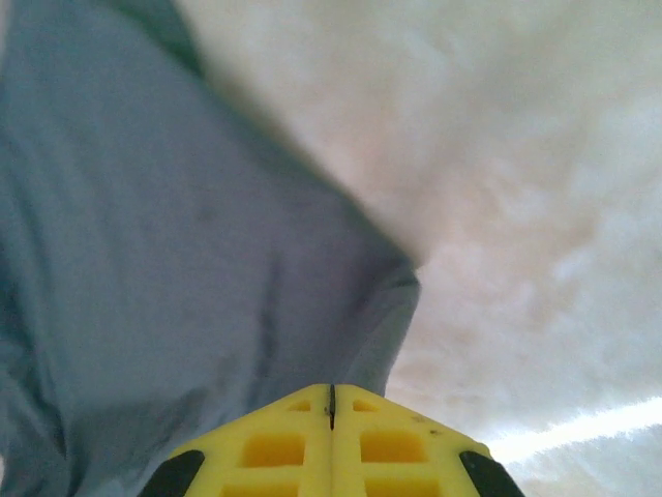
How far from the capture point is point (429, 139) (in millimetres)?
179

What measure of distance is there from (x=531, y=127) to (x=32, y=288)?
17.36 inches

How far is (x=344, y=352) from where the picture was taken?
0.712 feet

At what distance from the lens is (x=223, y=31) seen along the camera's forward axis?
22.4 centimetres

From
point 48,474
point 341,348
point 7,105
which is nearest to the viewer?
point 341,348

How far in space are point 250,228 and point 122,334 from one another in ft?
0.566

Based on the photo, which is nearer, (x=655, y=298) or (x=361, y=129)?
(x=655, y=298)

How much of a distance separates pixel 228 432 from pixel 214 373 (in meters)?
0.223

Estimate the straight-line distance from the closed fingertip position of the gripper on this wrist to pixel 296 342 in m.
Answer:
0.146

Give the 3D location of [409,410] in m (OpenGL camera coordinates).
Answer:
(0.015, -0.030, -0.077)

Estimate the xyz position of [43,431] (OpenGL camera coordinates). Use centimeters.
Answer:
(-29.7, -18.4, -41.6)

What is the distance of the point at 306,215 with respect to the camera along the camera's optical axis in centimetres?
21.7

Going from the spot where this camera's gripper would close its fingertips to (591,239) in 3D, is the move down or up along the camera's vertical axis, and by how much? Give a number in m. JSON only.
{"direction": "up", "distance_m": 0.040}

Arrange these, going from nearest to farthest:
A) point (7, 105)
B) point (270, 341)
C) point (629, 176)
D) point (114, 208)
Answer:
point (629, 176) < point (270, 341) < point (114, 208) < point (7, 105)

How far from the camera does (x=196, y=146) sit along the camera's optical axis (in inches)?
9.72

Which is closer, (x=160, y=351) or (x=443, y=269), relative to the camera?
(x=443, y=269)

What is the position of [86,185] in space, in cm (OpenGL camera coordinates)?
(-19.1, 5.2, -31.4)

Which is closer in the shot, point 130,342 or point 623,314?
point 623,314

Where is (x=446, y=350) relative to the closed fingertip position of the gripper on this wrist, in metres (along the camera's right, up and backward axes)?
(0.054, -0.011, -0.101)

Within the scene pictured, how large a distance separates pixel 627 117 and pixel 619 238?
44 millimetres

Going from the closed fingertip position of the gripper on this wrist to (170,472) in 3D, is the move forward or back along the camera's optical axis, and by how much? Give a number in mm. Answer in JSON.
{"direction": "back", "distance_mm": 35}

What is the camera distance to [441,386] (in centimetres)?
19.9

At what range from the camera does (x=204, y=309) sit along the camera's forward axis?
273 mm

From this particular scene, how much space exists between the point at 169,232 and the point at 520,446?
241 mm

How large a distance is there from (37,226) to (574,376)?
16.61 inches

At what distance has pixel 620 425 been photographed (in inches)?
6.40

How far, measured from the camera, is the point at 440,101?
0.174 m
